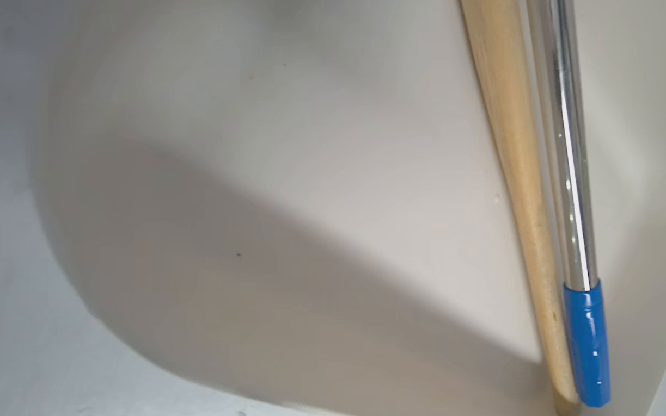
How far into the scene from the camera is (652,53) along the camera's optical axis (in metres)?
0.217

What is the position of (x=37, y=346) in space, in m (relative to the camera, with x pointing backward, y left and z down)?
(-0.158, 0.105, 0.049)

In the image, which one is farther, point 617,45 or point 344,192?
point 617,45

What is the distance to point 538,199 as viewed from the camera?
0.702 feet

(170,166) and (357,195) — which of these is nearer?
(170,166)

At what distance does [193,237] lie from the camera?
6.88 inches

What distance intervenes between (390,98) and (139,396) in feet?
0.586

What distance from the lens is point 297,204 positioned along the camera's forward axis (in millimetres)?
191

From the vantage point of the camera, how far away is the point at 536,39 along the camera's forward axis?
184mm

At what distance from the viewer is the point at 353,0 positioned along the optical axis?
196 mm

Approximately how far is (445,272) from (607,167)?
7.07 inches

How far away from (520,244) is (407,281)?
0.355 feet

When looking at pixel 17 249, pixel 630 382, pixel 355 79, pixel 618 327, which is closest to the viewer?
pixel 17 249

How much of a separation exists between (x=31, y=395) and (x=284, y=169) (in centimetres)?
12.4

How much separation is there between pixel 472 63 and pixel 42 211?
0.709ft

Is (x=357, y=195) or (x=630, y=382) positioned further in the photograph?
(x=630, y=382)

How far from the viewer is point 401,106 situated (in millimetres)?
210

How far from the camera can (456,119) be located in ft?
0.734

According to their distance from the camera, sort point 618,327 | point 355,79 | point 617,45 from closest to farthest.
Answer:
point 355,79
point 617,45
point 618,327

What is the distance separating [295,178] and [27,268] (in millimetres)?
101

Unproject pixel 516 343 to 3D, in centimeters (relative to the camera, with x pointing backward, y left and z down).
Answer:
(-26.9, -15.1, 10.5)

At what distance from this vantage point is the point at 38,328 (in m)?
0.158

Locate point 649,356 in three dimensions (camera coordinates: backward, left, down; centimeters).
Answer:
(-25.1, -26.8, 11.7)
